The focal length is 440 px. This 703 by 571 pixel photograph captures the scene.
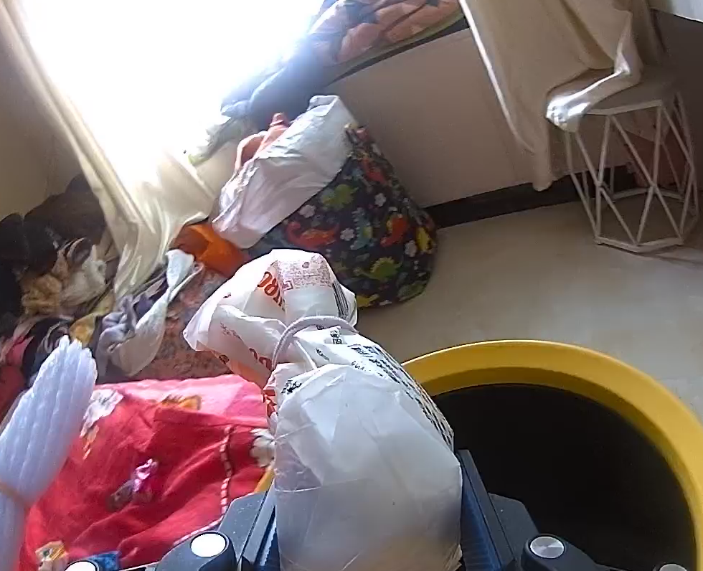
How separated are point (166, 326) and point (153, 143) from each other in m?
0.789

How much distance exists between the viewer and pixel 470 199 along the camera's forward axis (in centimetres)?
144.3

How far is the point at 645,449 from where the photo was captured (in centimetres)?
18.4

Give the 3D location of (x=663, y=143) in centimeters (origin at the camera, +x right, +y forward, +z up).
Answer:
(73.8, 83.4, 38.1)

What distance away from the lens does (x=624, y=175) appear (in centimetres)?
115.8

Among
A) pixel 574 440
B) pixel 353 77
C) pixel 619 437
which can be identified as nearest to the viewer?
pixel 619 437

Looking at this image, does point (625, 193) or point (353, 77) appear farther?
point (353, 77)

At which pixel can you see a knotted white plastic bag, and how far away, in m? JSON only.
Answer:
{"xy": [366, 478], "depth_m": 0.080}

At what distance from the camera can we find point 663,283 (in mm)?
856

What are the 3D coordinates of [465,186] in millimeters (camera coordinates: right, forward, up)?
(375, 1418, 337)

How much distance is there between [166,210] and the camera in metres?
1.726

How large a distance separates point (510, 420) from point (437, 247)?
124.6cm

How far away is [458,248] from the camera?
4.624ft

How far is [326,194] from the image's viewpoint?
1135 mm

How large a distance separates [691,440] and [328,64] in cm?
143.0

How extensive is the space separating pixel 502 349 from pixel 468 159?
1.211 meters

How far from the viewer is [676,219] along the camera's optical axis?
36.63 inches

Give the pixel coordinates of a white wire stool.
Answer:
(638, 169)

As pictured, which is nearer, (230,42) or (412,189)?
(412,189)
